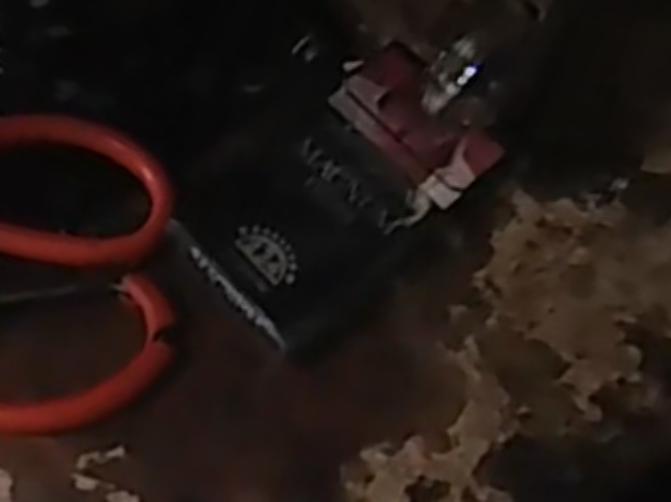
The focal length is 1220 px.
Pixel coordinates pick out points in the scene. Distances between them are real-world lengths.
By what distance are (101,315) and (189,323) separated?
0.026m

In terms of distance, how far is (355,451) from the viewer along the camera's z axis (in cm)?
35.3

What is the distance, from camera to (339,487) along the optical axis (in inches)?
13.72

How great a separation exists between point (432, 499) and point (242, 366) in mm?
68

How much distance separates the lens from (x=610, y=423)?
1.183 feet

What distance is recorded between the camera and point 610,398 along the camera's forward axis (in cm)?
36.4

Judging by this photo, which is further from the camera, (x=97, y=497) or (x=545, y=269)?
(x=545, y=269)

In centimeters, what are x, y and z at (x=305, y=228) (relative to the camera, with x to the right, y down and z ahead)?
(-0.9, -0.7, 36.7)

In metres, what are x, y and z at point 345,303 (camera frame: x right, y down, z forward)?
(0.003, 0.016, 0.367)

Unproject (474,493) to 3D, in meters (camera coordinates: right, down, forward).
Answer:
(0.039, 0.069, 0.350)

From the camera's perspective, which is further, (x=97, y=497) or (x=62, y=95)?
(x=62, y=95)

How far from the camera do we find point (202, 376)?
0.363 meters

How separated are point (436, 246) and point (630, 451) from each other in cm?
8.4

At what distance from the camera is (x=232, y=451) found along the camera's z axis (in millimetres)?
352

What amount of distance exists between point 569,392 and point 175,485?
0.388 feet

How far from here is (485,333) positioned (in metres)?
0.371

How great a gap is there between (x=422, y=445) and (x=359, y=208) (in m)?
0.073

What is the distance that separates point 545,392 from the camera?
363 mm

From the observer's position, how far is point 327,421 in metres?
0.357
